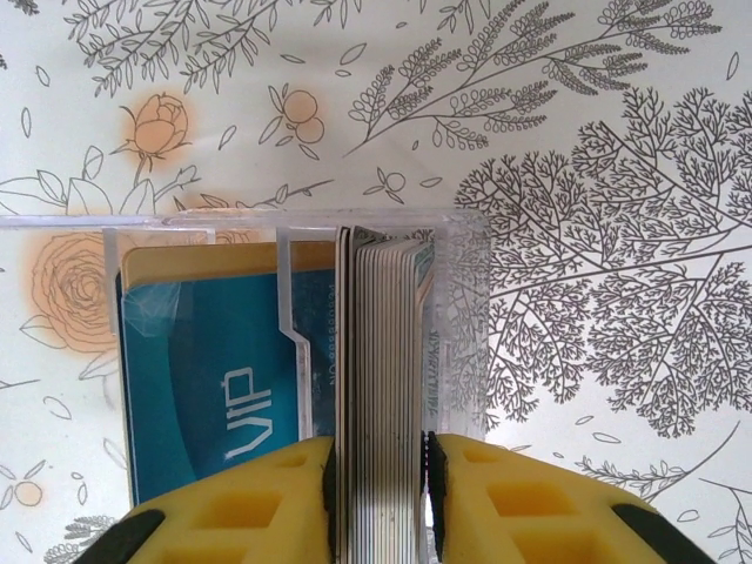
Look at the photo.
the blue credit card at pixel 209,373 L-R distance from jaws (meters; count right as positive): -0.036
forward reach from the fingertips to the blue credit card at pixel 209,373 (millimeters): 8
